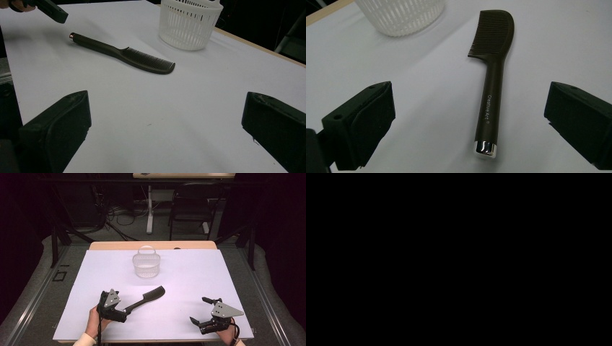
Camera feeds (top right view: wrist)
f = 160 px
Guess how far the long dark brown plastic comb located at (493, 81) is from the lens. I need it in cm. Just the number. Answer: 16
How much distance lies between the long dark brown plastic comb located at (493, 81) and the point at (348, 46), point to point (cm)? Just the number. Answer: 23
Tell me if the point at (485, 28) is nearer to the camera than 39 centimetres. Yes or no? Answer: Yes.
